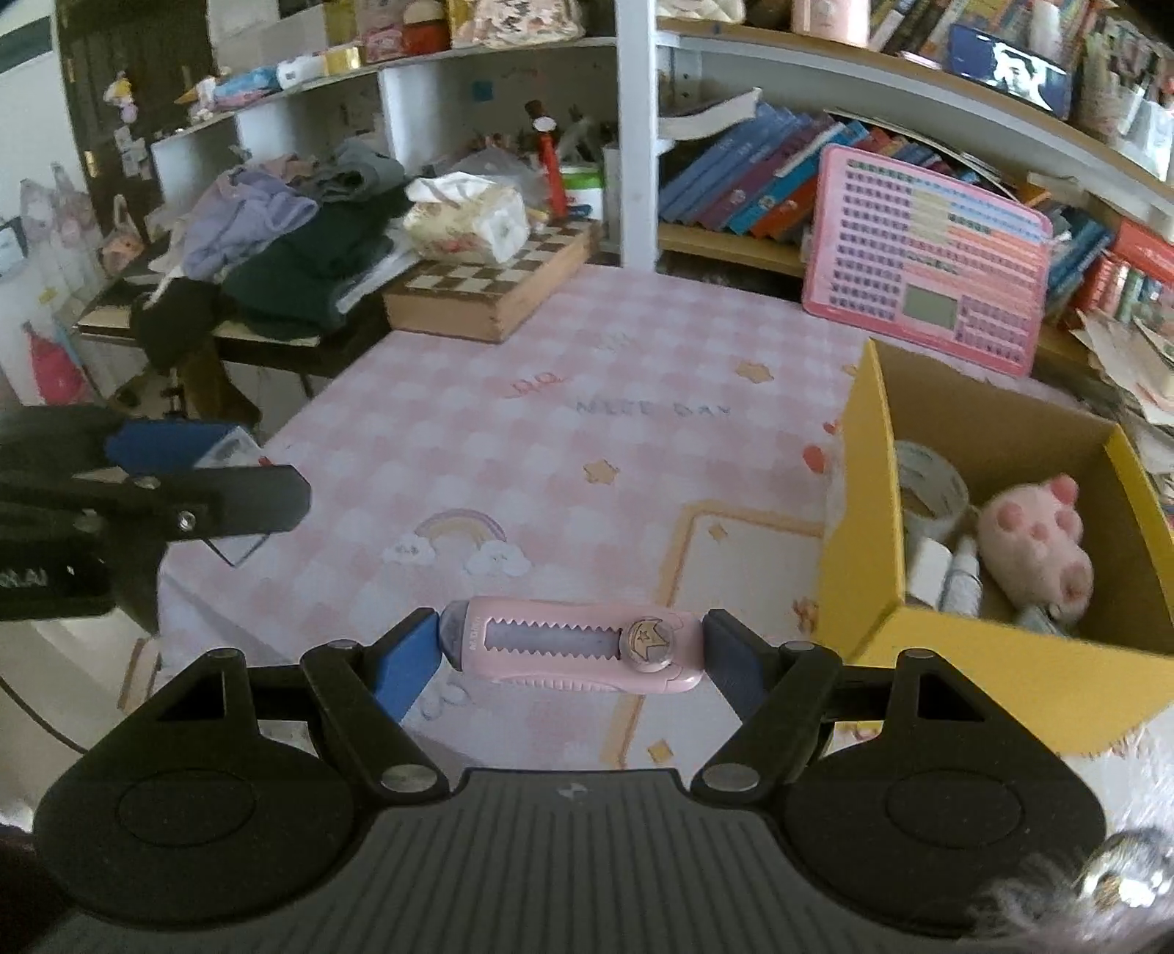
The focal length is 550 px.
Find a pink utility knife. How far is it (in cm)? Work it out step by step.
Position in the image: (609, 647)
Edge pixels: (439, 637), (702, 653)
Span in pixels = √((702 - 439)² + (653 - 637)²) = 263 px
Actual span ≈ 6.5 cm
Depth = focal length × actual span / span in pixels = 550 × 6.5 / 263 = 13.6 cm
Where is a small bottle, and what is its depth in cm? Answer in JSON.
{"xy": [963, 591], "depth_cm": 27.1}
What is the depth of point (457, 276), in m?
0.560
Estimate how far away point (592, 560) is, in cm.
34.8
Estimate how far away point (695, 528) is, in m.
0.363
